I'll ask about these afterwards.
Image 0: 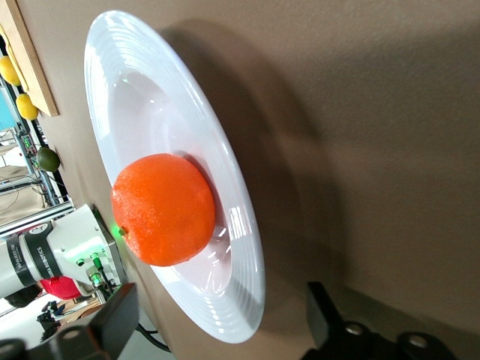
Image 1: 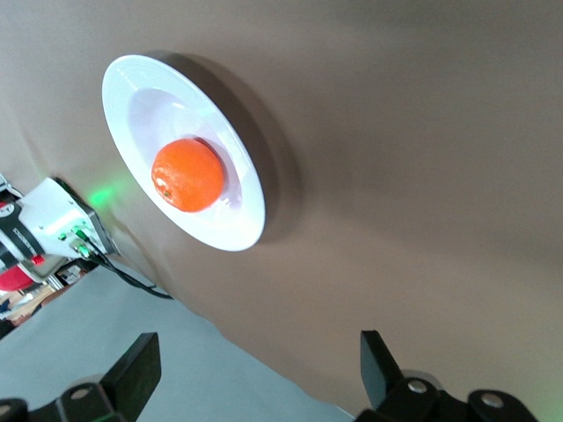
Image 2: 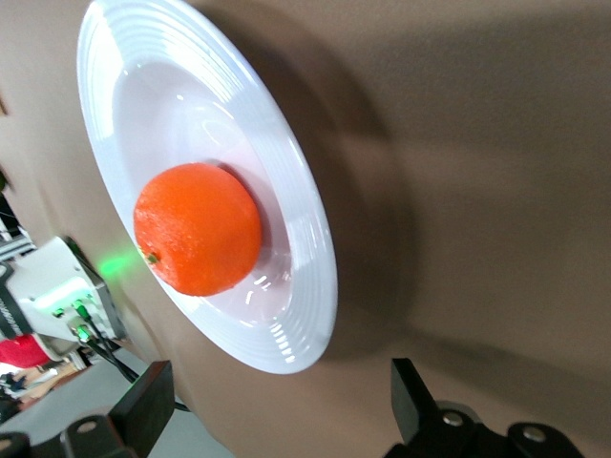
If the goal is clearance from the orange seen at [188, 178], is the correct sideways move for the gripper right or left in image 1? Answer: right
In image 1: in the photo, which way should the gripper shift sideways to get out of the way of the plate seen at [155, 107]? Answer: right
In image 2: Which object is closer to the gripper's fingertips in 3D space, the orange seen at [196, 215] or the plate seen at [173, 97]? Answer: orange
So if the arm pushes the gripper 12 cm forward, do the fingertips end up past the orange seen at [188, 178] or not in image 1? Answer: No.
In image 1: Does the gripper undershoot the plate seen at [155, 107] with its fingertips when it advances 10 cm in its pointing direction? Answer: Yes.
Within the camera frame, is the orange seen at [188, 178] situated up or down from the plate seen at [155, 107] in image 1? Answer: down
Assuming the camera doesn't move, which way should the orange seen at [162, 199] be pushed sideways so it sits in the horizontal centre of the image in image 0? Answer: right
